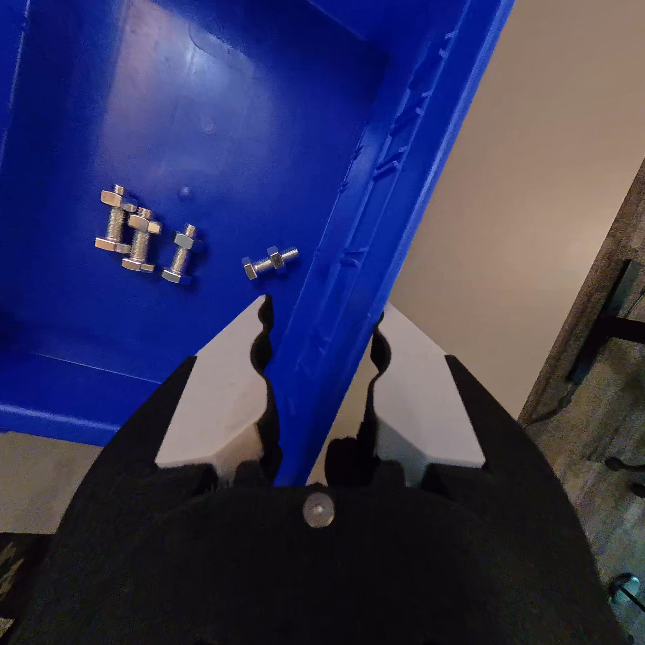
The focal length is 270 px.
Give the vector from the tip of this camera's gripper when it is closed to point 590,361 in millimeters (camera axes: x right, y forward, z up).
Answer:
(1176, 1035, -185)

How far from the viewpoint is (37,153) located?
0.15 m

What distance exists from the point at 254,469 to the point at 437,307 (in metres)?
0.21

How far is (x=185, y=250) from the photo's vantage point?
6.68 inches

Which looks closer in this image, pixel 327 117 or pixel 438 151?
pixel 438 151

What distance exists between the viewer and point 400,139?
0.13 m

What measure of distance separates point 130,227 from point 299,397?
14.7 centimetres

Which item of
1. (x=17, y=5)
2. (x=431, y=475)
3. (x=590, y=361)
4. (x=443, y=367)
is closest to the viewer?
(x=431, y=475)

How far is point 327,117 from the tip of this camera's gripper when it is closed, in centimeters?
12.2

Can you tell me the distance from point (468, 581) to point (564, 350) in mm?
1555

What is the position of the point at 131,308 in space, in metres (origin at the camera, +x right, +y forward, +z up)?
(-0.128, 0.182, 0.009)

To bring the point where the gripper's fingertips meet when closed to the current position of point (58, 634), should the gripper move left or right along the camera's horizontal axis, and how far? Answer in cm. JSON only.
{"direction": "left", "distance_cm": 3.7}

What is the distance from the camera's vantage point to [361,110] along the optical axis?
18.0 cm

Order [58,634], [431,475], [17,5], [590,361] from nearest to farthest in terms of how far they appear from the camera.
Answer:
[58,634] → [431,475] → [17,5] → [590,361]

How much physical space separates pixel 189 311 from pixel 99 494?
0.15 metres

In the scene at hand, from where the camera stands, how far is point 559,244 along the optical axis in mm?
238

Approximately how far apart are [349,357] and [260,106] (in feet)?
0.54

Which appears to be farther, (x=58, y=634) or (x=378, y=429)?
(x=378, y=429)

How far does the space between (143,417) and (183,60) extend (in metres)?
0.20

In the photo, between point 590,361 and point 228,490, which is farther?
point 590,361

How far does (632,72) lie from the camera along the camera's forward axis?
21.3 centimetres

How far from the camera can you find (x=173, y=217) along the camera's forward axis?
0.17m

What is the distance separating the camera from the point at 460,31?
109mm

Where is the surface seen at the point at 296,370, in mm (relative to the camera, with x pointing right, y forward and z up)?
(-16, 161, -29)

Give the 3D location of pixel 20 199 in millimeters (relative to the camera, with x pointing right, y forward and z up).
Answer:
(-174, 156, 71)

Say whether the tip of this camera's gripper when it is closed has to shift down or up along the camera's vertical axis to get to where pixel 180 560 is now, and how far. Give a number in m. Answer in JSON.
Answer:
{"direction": "down", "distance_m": 0.053}

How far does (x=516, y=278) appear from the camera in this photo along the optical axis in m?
0.24
